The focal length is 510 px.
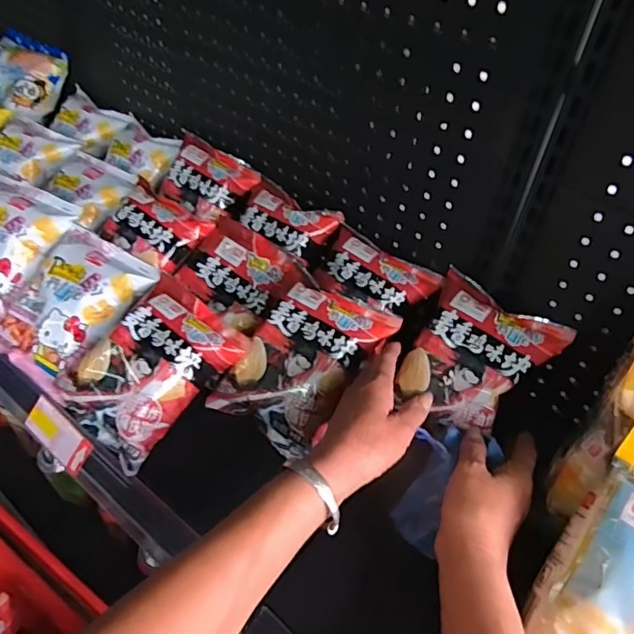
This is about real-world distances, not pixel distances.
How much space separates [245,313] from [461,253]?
0.797ft

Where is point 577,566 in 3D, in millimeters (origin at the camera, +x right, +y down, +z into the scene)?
(180, 172, 356)

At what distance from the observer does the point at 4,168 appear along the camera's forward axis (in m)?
0.72

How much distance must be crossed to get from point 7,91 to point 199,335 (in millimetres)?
603

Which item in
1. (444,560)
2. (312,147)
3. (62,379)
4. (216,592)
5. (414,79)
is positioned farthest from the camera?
(312,147)

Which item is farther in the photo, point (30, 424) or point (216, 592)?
point (30, 424)

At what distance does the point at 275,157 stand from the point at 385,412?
0.37 m

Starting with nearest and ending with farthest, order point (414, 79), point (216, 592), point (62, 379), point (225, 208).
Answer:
point (216, 592), point (414, 79), point (62, 379), point (225, 208)

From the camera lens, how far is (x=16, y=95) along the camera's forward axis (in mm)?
804

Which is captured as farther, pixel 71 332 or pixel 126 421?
pixel 71 332

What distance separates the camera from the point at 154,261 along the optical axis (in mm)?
615

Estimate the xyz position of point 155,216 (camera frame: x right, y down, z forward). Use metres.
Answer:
(-0.197, -0.123, 0.628)

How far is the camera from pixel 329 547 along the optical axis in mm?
463

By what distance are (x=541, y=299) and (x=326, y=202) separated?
267 mm

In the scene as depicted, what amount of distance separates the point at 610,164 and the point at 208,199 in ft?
1.49

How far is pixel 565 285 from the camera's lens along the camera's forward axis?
0.48 metres

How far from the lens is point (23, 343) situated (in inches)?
21.66

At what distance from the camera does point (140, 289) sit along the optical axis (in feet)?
1.88

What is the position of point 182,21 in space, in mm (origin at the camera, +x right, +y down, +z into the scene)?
(-159, -349, 608)

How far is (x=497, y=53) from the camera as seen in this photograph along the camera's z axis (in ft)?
1.34

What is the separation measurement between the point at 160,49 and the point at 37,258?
30.7 cm

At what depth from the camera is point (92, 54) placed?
30.37 inches

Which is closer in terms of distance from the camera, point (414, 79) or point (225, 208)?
point (414, 79)
